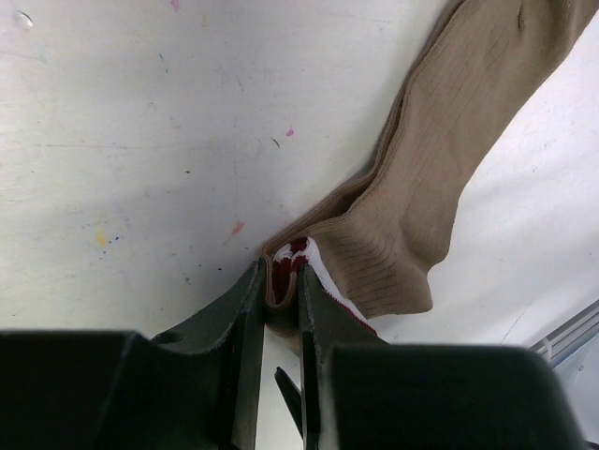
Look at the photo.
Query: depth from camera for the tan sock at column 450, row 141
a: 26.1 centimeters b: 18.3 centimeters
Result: b
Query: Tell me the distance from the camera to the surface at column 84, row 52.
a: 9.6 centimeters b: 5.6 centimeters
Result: a
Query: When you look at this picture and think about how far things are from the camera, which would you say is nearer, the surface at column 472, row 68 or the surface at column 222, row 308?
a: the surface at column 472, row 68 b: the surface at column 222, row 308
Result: b
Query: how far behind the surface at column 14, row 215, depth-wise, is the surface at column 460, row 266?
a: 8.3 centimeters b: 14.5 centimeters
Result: b
